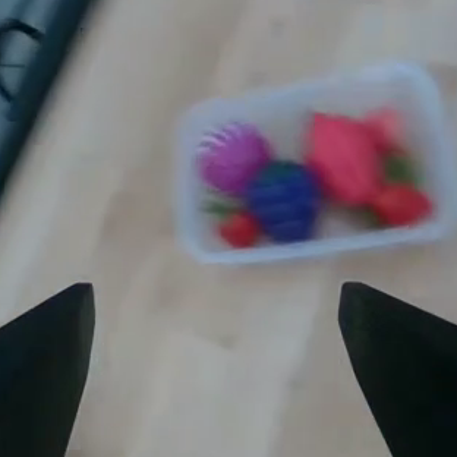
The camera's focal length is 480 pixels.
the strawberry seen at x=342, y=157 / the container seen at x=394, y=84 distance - 0.063 meters
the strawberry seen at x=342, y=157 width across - 0.046 meters
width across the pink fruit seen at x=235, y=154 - 0.047 meters
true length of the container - 0.177 meters
